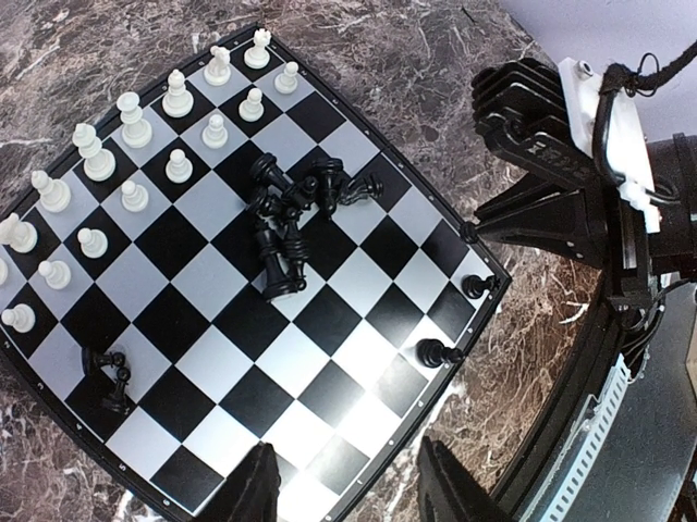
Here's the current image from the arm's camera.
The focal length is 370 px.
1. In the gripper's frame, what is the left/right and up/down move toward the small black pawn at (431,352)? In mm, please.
55 mm right / 57 mm down
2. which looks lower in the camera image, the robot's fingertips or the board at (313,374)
the robot's fingertips
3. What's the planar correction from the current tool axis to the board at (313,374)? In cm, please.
1.8 cm left / 5.7 cm down
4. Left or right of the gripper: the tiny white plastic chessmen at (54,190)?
left
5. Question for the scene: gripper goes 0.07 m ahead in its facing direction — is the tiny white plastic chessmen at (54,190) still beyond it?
yes
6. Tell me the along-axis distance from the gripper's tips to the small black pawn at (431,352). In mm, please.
around 121 mm
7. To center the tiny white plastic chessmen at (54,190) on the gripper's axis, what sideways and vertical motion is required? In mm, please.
160 mm left / 57 mm up
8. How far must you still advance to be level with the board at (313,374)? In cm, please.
around 10.2 cm
